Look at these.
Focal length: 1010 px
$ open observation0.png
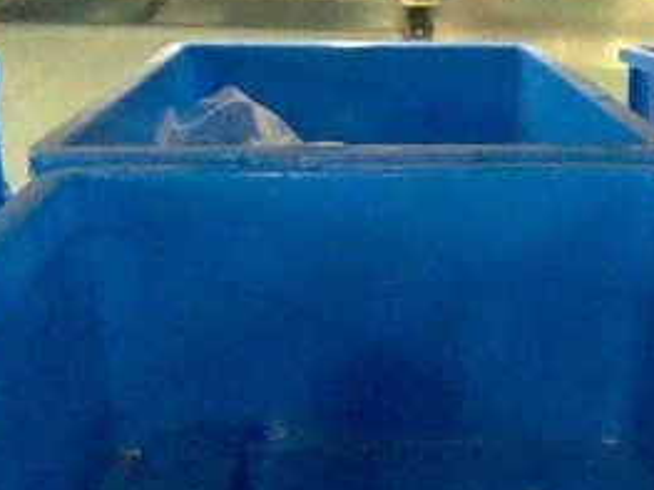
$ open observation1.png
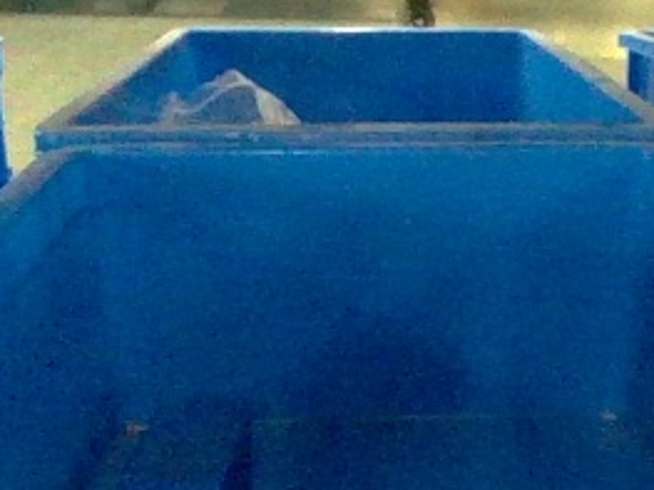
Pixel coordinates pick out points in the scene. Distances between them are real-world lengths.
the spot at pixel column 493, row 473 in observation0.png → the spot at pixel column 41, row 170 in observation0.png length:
28.0 cm
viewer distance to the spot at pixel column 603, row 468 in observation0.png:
50.8 cm
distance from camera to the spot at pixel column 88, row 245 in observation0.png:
51.6 cm
